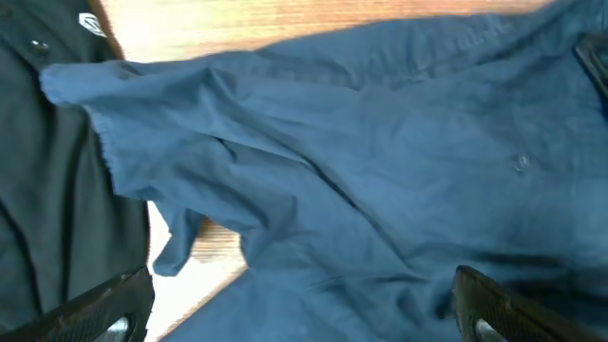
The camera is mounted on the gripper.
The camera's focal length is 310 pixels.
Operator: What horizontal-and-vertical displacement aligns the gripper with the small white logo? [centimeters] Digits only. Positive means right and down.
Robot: [-18.8, -7.4]
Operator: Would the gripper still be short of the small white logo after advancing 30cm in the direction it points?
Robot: no
